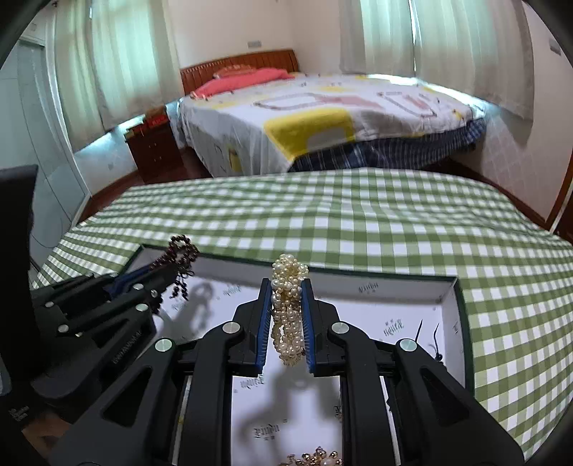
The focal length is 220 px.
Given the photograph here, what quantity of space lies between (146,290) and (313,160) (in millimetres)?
422

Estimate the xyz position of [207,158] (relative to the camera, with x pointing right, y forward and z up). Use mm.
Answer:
(-422, 1078, 383)

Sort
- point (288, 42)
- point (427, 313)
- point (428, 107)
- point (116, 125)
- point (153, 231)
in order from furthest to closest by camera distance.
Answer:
point (288, 42), point (116, 125), point (428, 107), point (153, 231), point (427, 313)

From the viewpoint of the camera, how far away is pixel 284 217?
262 mm

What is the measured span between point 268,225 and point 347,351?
0.672 feet

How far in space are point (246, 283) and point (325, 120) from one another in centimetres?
38.8

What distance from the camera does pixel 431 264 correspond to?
0.187 meters

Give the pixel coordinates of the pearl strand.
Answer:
(288, 315)

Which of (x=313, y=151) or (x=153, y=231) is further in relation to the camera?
(x=313, y=151)

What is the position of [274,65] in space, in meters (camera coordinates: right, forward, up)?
(-0.141, 2.024, 1.916)

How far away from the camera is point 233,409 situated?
0.119 m

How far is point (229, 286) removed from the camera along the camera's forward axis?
20.6 centimetres

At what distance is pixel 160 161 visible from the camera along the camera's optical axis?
1.756m

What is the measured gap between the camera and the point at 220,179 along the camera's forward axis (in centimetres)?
43.1

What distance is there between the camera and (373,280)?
0.161 m

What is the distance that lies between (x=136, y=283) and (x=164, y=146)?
6.700 feet

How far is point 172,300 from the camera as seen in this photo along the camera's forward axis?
7.84 inches

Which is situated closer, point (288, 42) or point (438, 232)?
point (438, 232)
